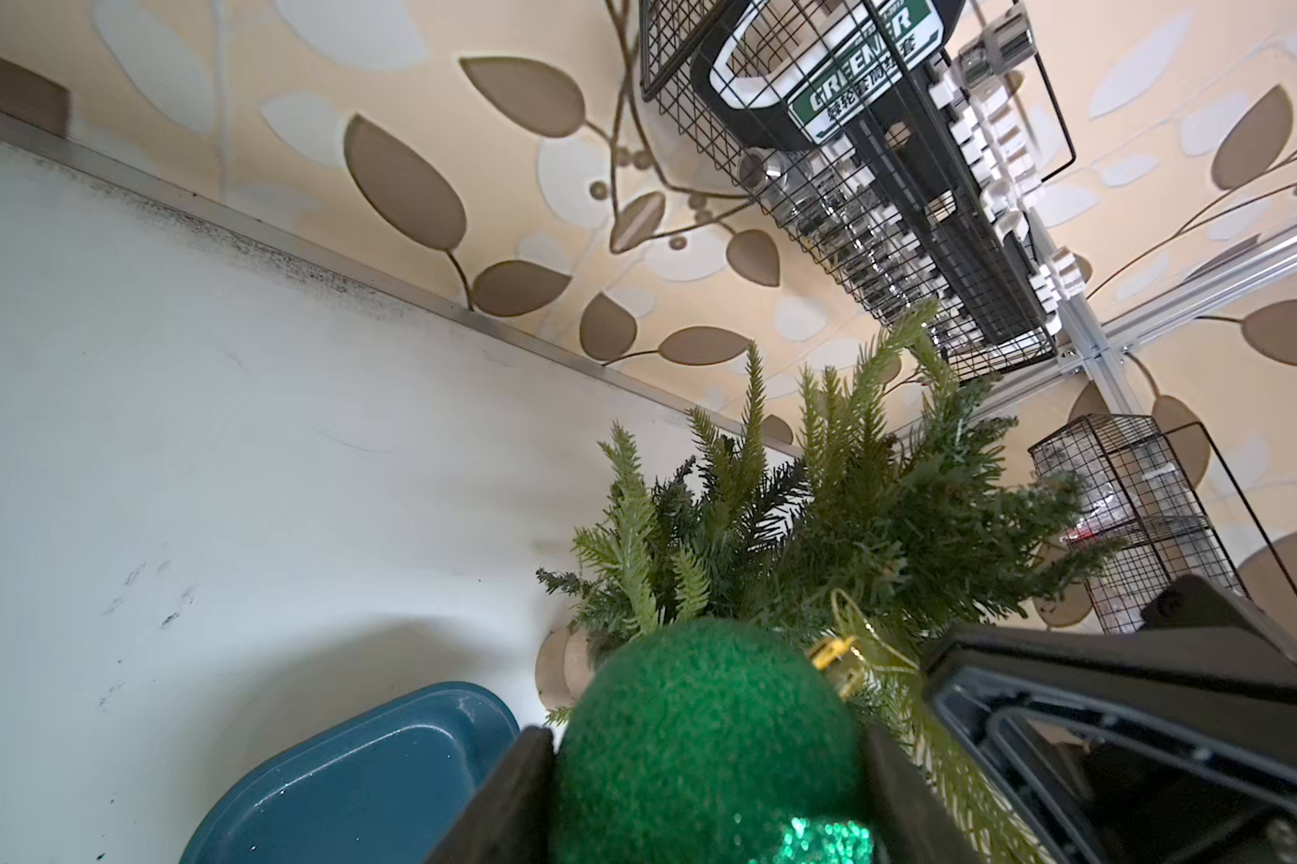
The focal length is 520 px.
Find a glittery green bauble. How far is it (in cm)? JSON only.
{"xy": [709, 811], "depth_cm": 6.9}
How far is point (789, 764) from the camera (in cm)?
7.3
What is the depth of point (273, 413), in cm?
37.3
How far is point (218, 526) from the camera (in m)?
0.329
